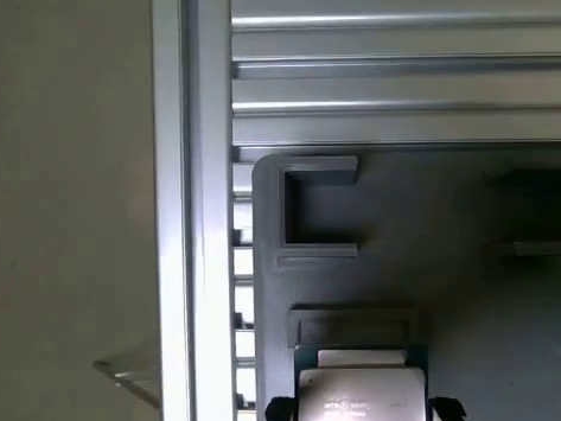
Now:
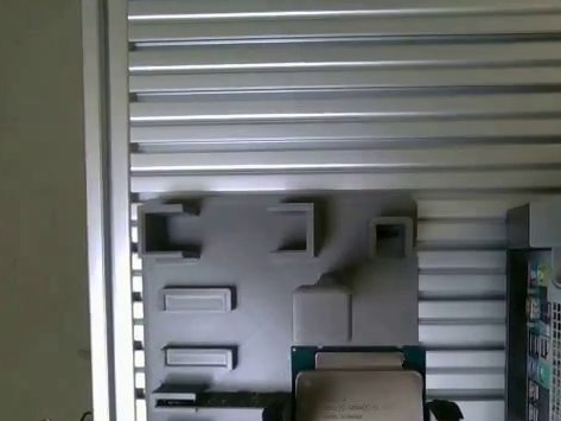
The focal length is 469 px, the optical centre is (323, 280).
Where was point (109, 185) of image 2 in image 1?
[193, 134]
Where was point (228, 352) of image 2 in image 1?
hidden
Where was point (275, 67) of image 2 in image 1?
out of view
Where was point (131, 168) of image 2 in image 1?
[232, 105]
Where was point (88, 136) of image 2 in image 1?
[159, 51]
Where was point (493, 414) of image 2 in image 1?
out of view
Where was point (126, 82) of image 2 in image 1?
out of view
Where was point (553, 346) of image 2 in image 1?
out of view
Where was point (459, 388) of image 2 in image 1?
out of view
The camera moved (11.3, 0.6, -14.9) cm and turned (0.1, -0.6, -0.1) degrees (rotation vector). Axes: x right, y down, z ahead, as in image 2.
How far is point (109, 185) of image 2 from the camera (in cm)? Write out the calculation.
In image 1: (193, 134)
Lens distortion: small
With the camera's turn undone = (193, 134) rotated by (-0.1, 0.6, 0.1) degrees = (199, 135)
Shift in x = 199 - 109 = 90 px
Pixels from centre = 199 - 323 = -124 px
Depth = (focal length * move right - pixels from centre * move ahead) / shift = (469 * 11.3 - (-124) * (-14.9)) / 90 = (5299.7 - 1847.6) / 90 = 3452.1 / 90 = 38.4 cm
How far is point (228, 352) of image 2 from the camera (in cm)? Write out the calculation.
In image 1: hidden, so can't triangulate
Depth: about 35.4 cm
